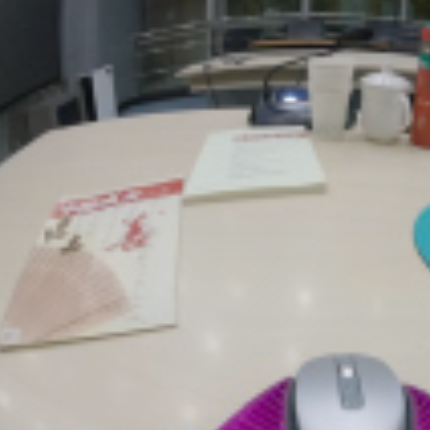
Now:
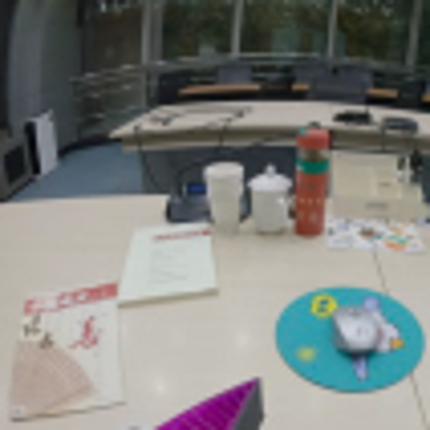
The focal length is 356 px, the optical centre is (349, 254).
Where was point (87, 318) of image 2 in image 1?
[136, 216]
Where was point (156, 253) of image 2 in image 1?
[238, 149]
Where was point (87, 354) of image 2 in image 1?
[127, 259]
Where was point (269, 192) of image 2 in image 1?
[387, 88]
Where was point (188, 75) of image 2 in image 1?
[256, 32]
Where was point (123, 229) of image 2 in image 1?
[195, 134]
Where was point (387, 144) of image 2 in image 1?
out of view
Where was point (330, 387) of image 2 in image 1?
out of view
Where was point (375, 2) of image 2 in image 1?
out of view
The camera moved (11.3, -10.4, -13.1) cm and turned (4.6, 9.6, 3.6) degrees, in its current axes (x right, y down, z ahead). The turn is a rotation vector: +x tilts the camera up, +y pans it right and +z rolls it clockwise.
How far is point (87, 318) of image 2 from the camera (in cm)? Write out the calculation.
Same point in image 1: (136, 216)
Lens distortion: too large to triangulate
Depth ≈ 45.6 cm
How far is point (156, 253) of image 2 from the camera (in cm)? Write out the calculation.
Same point in image 1: (238, 149)
Lens distortion: too large to triangulate
Depth ≈ 62.6 cm
